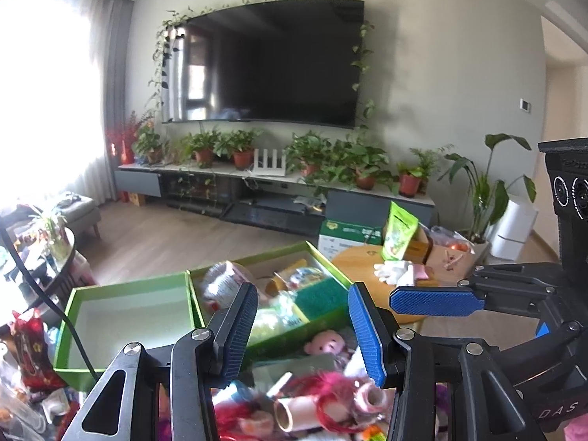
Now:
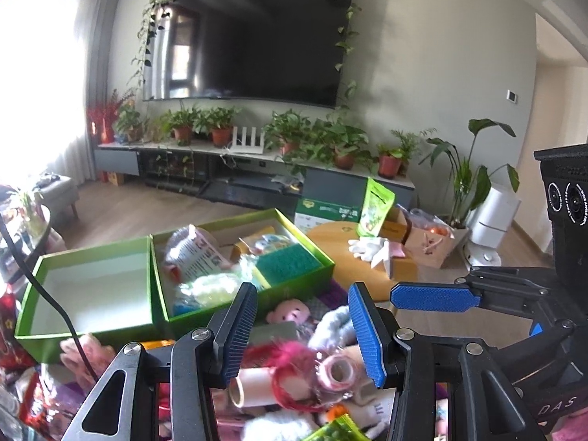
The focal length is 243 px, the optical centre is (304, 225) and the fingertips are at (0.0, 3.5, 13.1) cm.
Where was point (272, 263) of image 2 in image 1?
[309, 298]
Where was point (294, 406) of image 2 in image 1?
[336, 428]
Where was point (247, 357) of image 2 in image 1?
[290, 386]
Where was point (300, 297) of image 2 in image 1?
[334, 328]
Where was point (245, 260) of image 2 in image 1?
[284, 296]
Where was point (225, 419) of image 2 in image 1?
out of view
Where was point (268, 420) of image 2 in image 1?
out of view
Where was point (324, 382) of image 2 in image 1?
[361, 406]
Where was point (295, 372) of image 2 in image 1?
[336, 399]
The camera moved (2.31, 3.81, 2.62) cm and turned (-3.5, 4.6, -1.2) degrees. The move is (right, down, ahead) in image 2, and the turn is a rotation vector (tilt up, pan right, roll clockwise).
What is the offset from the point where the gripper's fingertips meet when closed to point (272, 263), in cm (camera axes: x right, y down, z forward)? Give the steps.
Same point in image 1: (309, 298)
Lens distortion: too large to triangulate
Estimated depth ≈ 37.6 cm
Right of the camera = (x − centre x) × depth ÷ focal length = (272 − 304) × 37.6 ÷ 243 = -5.0 cm
Down from the camera = (y − centre y) × depth ÷ focal length = (263 − 225) × 37.6 ÷ 243 = 5.9 cm
From the fingertips = (right, down, depth) − fingertips = (-5.0, 5.9, 37.6) − (0.0, 3.5, 13.1) = (-5.0, 2.4, 24.5) cm
Would the fingertips close on that exact spot? no
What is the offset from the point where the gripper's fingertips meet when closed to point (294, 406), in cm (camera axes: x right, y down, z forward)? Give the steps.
Same point in image 1: (336, 428)
Lens distortion: too large to triangulate
Estimated depth ≈ 17.5 cm
Right of the camera ≈ -0.9 cm
Down from the camera ≈ 16.3 cm
From the fingertips = (right, down, depth) − fingertips = (-0.9, 16.3, 17.5) − (0.0, 3.5, 13.1) = (-0.9, 12.8, 4.4) cm
Would the fingertips close on that exact spot? no
